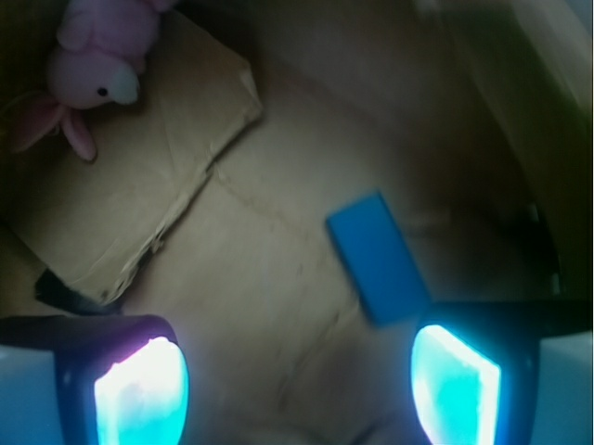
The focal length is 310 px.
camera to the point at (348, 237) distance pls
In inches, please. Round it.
I'd estimate 6 inches.
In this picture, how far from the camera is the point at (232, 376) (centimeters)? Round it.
16 centimeters, roughly.
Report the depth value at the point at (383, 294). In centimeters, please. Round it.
Looks like 16 centimeters.
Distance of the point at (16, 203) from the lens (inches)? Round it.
Estimated at 6 inches.
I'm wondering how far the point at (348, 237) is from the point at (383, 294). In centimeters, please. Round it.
Estimated: 4 centimeters.
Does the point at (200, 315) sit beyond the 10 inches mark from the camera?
no
